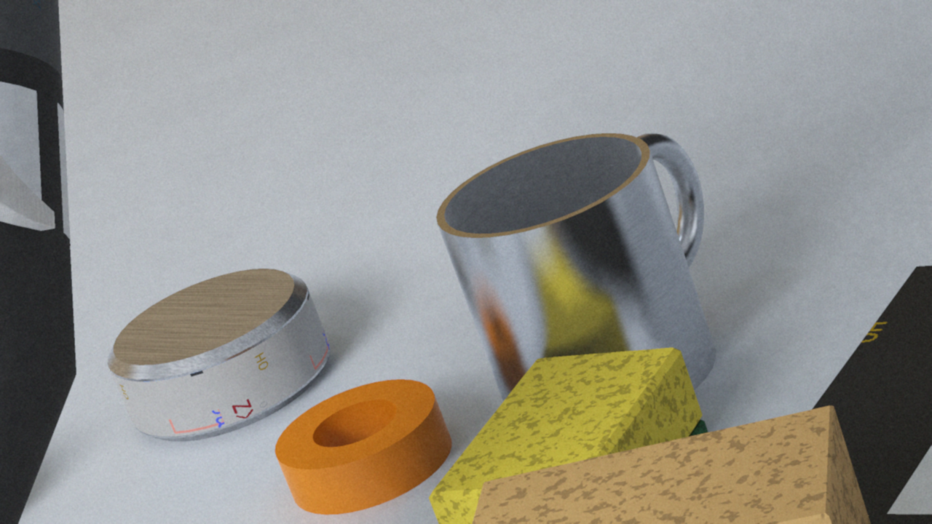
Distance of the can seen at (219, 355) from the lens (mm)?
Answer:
About 955 mm.
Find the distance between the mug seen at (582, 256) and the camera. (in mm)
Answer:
About 837 mm.
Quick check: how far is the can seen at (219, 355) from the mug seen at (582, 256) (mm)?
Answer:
About 182 mm.
